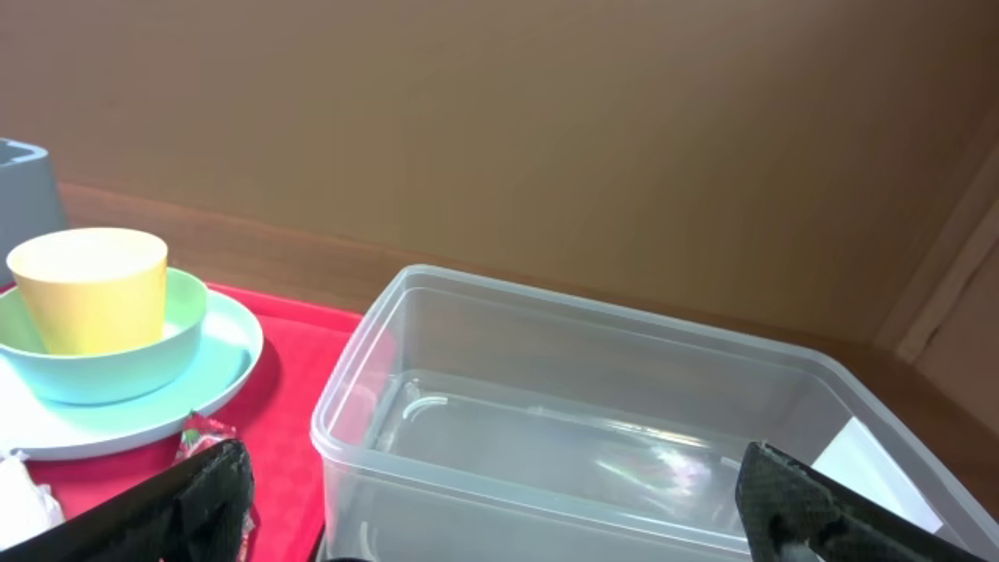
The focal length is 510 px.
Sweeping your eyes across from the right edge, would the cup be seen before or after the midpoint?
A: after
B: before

A

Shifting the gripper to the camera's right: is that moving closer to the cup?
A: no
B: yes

A

